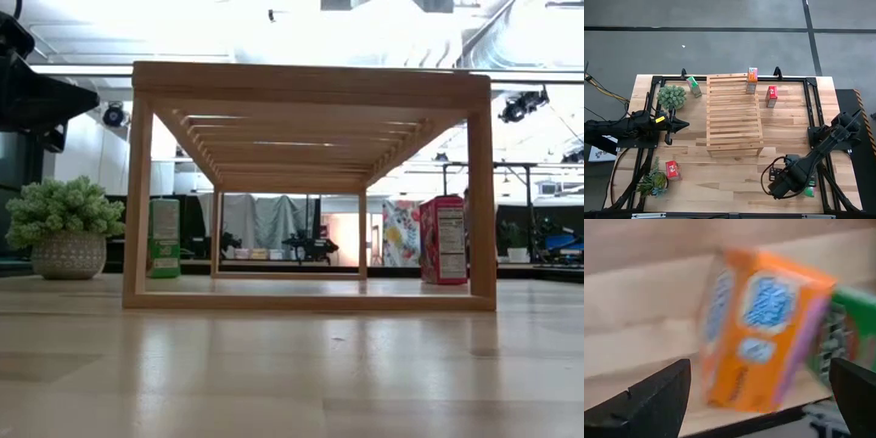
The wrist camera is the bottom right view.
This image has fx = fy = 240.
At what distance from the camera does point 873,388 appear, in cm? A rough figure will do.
7 centimetres
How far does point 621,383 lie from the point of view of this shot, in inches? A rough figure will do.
9 inches
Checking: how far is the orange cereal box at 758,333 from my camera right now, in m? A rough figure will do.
0.10 metres
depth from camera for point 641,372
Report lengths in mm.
236 millimetres
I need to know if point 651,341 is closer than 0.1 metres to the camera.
no
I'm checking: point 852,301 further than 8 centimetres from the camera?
yes
